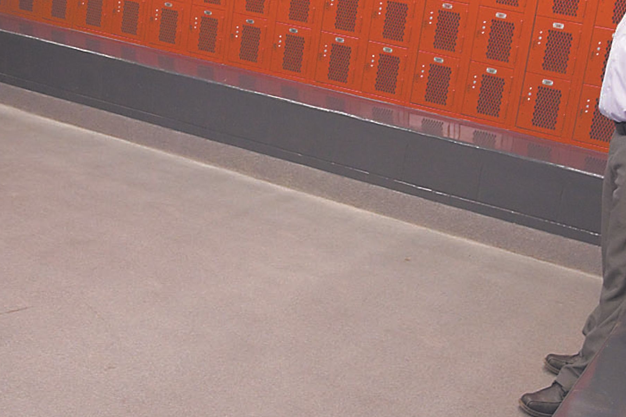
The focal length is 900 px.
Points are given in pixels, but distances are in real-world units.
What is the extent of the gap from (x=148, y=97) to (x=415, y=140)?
1.60m

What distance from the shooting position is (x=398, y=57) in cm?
496

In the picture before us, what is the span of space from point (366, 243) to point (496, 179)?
672 millimetres

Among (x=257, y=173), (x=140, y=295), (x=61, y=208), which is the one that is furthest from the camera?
(x=257, y=173)

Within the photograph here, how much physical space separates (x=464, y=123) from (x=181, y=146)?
5.05ft

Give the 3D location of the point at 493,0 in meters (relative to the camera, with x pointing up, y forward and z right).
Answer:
(1.11, 4.66, 0.96)

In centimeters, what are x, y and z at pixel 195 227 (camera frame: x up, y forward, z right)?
(-8, 389, -50)

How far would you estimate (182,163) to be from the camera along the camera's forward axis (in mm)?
4774

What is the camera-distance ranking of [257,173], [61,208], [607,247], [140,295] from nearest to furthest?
[607,247] → [140,295] → [61,208] → [257,173]

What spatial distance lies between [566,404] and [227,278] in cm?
180

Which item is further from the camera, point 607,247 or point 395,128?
point 395,128

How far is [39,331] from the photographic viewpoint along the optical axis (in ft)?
9.24

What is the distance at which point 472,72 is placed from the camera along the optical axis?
4784mm

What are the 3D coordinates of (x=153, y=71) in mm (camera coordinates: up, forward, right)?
(757, 4914, -882)

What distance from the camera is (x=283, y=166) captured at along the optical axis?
459 cm

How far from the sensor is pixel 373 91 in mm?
5065

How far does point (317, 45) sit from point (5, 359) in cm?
304

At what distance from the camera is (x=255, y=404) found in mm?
2554

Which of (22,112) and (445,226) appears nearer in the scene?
(445,226)

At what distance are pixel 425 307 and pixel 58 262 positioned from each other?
1.36 meters

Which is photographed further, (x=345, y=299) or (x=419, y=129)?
(x=419, y=129)

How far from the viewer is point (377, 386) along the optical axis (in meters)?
2.75

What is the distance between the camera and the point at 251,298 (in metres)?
3.24
